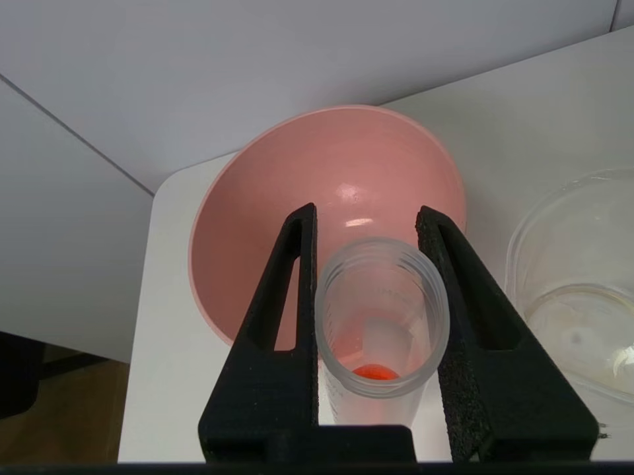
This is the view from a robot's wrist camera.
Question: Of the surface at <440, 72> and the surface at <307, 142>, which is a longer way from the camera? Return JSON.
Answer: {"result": "surface at <440, 72>"}

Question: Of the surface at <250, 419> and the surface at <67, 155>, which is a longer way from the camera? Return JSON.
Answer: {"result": "surface at <67, 155>"}

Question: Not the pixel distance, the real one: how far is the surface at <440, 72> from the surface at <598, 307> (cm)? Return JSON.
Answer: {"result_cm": 20}

